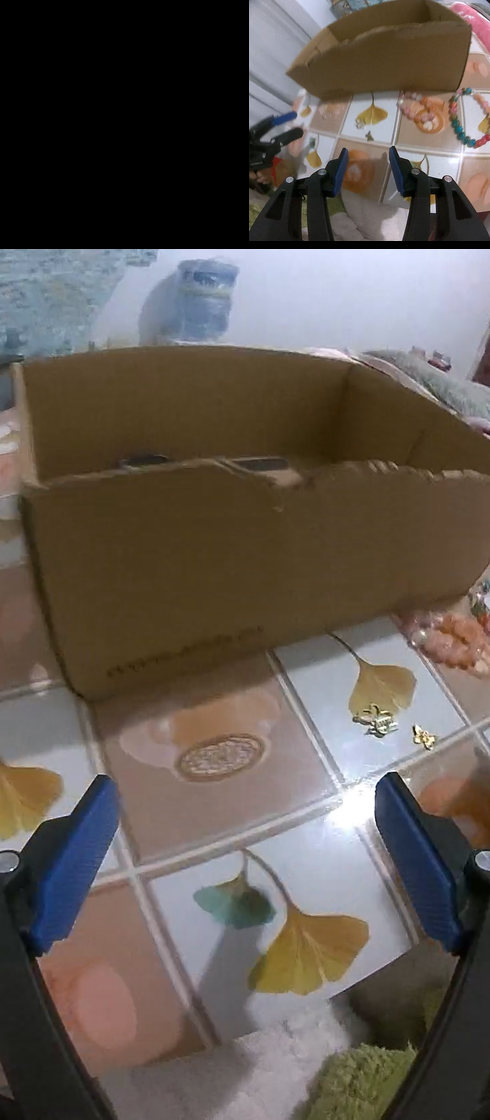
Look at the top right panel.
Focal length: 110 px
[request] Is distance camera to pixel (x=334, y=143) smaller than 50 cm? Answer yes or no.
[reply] Yes.
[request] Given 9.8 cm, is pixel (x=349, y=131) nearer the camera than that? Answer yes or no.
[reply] No.
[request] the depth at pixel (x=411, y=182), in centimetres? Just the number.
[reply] 6.8
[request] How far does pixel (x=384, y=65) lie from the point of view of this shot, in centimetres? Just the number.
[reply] 13.5
